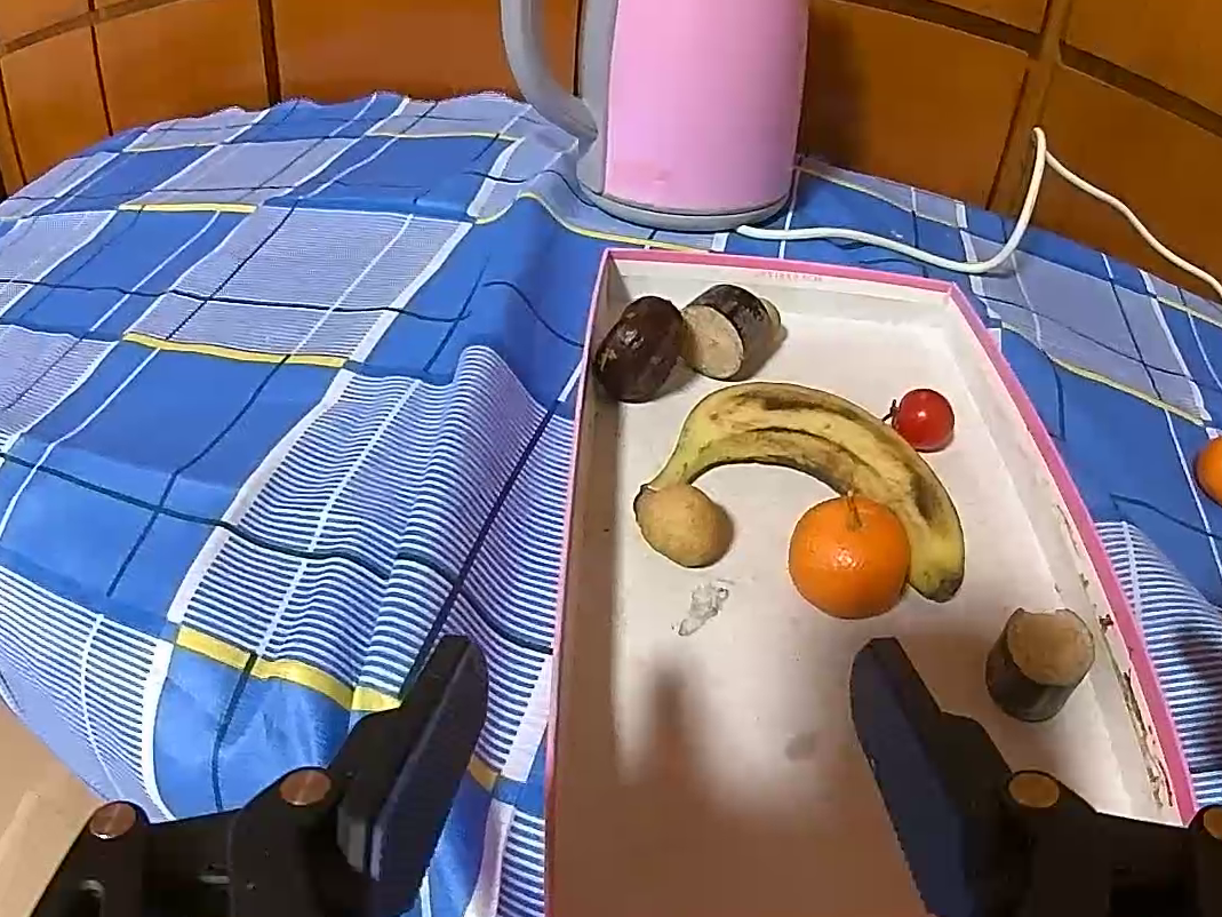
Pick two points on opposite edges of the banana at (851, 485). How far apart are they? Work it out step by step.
True size ≈ 10.9 cm
Edges: (684, 424), (960, 525)
Size in the image = √((960 - 684)² + (525 - 424)²) = 294 px
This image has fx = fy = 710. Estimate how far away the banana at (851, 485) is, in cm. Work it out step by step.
Depth = focal length · true size / size in the image = 710 · 10.9 / 294 = 26.3 cm
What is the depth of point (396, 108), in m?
0.578
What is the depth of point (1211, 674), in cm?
19.8
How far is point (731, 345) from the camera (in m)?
0.296
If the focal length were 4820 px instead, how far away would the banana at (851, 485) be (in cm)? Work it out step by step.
Depth = focal length · true size / size in the image = 4820 · 10.9 / 294 = 178.7 cm
